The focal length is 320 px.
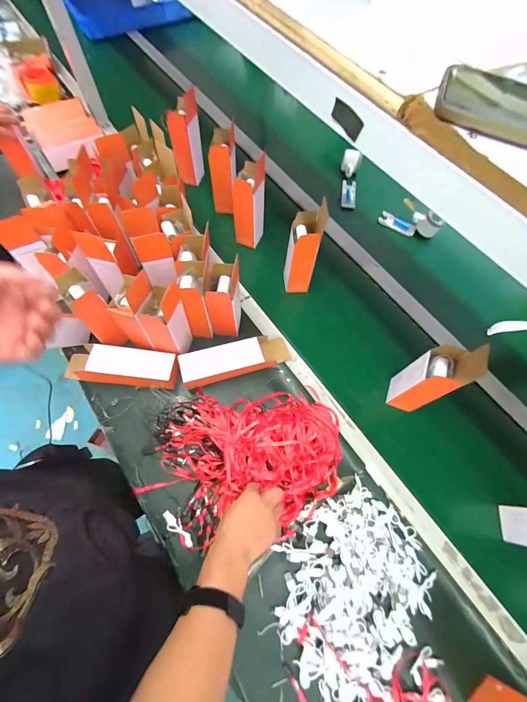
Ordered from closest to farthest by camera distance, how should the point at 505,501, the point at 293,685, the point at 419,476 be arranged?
the point at 293,685, the point at 505,501, the point at 419,476

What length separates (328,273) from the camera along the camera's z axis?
2.728 feet

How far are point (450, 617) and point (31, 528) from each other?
0.675m

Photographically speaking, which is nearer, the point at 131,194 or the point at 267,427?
the point at 267,427

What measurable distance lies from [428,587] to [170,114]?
1.207m

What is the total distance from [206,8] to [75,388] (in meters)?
1.460

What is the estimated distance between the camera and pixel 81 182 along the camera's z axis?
722mm

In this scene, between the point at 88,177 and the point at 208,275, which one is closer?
the point at 208,275

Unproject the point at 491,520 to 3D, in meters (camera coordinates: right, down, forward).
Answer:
(0.472, 0.351, 0.660)

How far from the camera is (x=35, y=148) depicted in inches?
41.35

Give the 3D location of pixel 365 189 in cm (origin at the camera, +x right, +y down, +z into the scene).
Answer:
(29.2, -46.2, 91.3)

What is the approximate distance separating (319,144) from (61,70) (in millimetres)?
1241

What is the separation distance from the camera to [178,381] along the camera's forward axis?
721 mm

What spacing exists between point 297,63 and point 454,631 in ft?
2.819

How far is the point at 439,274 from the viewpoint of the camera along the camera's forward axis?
0.940 meters

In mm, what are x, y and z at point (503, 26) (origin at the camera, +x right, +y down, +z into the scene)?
(272, -367, 360)

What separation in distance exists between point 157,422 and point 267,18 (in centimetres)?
64.4

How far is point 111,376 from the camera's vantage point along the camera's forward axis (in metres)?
0.666

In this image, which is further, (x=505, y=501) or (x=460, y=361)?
(x=505, y=501)

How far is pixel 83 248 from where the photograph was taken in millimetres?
606

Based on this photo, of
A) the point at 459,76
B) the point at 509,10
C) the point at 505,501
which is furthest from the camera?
the point at 505,501

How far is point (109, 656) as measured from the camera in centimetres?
32.4

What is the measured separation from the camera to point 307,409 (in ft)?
2.246
